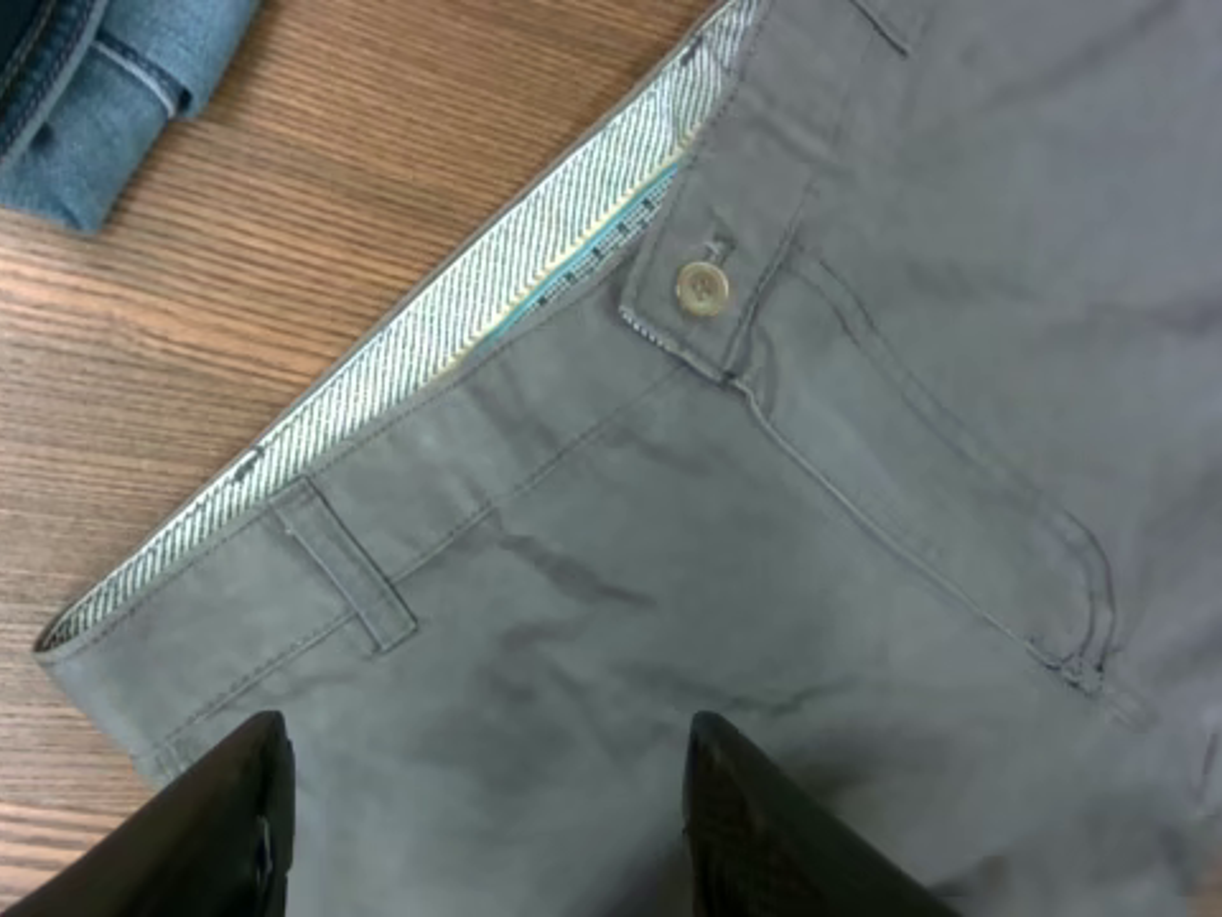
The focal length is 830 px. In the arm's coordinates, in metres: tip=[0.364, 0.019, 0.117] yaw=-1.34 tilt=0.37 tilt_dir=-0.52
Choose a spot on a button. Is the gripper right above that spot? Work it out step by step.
Button: pixel (701, 281)
Where the gripper would land: (365, 498)
Error right in the picture ≈ 0.094 m
Error up in the picture ≈ 0.058 m
Picture right, in the arm's axes = (cos(yaw), sin(yaw)) = (cos(-1.34), sin(-1.34)) = (0.229, -0.973)
Picture up, in the arm's axes = (-sin(yaw), cos(yaw)) = (0.973, 0.229)
Move = error right * picture right + error up * picture up = 0.094 * (0.229, -0.973) + 0.058 * (0.973, 0.229) = (0.078, -0.078) m
Goal = tip + move = (0.364, 0.019) + (0.078, -0.078) = (0.442, -0.059) m
Distance to move = sqrt(0.078^2 + (-0.078)^2) = 0.110 m
Lined up (within 0.02 m)? 0.110 >= 0.02, so no
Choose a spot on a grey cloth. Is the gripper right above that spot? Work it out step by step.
Grey cloth: pixel (887, 513)
Where the gripper would land: (365, 498)
Error right in the picture ≈ 0.164 m
Error up in the picture ≈ -0.012 m
Picture right, in the arm's axes = (cos(yaw), sin(yaw)) = (cos(-1.34), sin(-1.34)) = (0.229, -0.973)
Picture up, in the arm's axes = (-sin(yaw), cos(yaw)) = (0.973, 0.229)
Move = error right * picture right + error up * picture up = 0.164 * (0.229, -0.973) + (-0.012) * (0.973, 0.229) = (0.026, -0.162) m
Goal = tip + move = (0.364, 0.019) + (0.026, -0.162) = (0.390, -0.143) m
Distance to move = sqrt(0.026^2 + (-0.162)^2) = 0.164 m
Lined up (within 0.02 m)? 0.164 >= 0.02, so no
